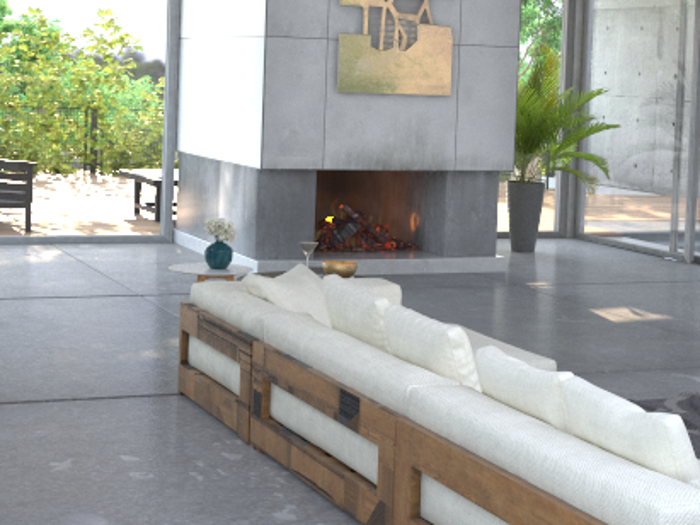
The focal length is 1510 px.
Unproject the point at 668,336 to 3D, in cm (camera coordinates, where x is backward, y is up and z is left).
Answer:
(-891, -43, -187)

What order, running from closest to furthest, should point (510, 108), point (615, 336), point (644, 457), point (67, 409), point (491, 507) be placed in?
1. point (644, 457)
2. point (491, 507)
3. point (67, 409)
4. point (615, 336)
5. point (510, 108)

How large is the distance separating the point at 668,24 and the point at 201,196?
13.8 feet

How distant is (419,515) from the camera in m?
4.68

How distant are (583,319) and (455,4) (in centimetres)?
291

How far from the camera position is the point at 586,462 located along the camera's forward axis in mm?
3858

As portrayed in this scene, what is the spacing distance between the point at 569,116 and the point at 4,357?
6697 millimetres

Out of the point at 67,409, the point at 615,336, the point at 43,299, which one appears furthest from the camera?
the point at 43,299

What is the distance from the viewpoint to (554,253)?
1291 cm

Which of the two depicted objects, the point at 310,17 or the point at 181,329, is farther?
the point at 310,17

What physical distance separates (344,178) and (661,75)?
287 cm

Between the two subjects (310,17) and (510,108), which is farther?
(510,108)

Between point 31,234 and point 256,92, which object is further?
point 31,234

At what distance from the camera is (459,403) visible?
14.8ft

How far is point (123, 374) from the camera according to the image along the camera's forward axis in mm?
7296

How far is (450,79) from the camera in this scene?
1114cm

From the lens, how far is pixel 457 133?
11266 millimetres

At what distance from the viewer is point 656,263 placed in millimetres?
12451

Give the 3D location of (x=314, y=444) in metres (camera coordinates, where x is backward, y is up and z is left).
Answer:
(-5.48, -0.64, 0.13)

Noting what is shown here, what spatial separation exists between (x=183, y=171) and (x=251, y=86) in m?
1.87

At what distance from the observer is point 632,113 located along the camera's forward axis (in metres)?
13.3

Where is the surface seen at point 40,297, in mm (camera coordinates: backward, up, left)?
(-9528, -215, 1945)

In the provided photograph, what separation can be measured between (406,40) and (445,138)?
812mm
